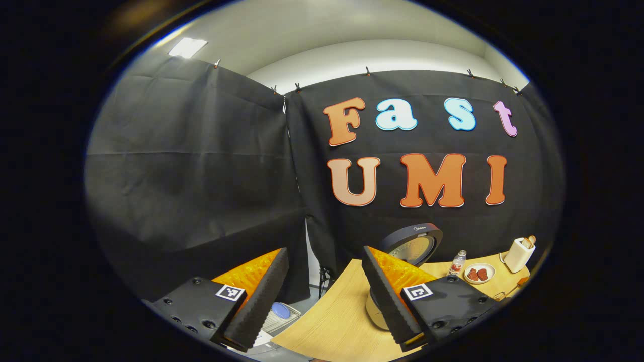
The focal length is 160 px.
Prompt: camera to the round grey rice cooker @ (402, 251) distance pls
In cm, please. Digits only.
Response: 38.2

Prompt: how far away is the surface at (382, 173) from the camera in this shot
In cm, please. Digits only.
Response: 80.9

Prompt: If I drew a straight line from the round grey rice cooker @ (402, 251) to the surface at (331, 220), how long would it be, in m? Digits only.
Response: 0.726

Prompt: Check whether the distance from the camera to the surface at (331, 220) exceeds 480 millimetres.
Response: yes

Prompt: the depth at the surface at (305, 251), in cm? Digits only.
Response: 105.7

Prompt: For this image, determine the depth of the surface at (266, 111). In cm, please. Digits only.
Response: 89.0

